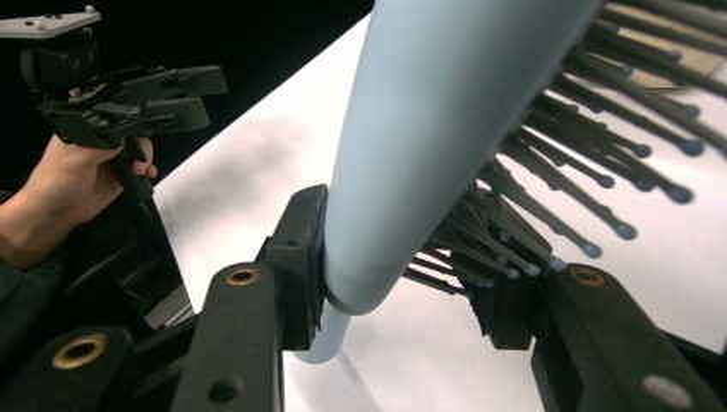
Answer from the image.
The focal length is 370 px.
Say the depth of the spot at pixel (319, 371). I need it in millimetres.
215 mm

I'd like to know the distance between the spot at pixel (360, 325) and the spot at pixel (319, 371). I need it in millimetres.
35 mm

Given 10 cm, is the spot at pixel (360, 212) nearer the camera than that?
Yes

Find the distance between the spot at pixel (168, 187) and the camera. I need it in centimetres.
45.5 cm

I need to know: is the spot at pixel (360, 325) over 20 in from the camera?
No

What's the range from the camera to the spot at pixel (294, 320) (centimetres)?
7.9 cm

